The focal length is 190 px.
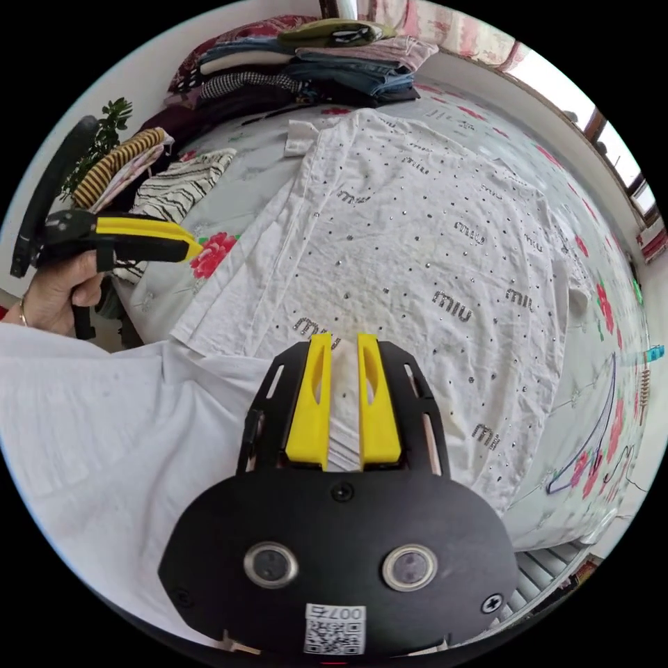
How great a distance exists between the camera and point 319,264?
0.681ft

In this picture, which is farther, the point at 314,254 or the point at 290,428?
the point at 314,254

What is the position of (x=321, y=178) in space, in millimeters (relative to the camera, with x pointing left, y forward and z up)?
(18, 224, 230)

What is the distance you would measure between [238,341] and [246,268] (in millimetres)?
84

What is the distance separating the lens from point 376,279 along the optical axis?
19.9 cm

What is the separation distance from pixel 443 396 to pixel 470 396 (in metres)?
0.036

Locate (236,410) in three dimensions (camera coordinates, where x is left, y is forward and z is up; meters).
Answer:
(0.103, 0.181, -0.075)

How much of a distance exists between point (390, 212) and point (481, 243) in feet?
0.437

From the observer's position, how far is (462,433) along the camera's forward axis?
0.150 m

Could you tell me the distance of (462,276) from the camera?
7.64 inches

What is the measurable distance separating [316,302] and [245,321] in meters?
0.078

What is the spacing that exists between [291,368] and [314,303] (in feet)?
0.397

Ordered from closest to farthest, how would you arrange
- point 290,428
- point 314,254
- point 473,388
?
point 290,428
point 473,388
point 314,254

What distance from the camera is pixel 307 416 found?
0.233ft

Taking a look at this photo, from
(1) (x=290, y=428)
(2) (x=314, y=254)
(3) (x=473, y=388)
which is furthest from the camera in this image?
(2) (x=314, y=254)

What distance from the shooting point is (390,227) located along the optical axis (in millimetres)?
209

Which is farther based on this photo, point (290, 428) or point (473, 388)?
point (473, 388)

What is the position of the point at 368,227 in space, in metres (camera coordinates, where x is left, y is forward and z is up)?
(-0.041, 0.210, 0.134)

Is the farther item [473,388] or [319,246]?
[319,246]

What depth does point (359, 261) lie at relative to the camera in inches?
8.02

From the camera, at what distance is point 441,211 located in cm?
21.4

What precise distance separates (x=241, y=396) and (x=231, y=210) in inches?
10.85

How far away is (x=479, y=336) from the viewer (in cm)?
18.1
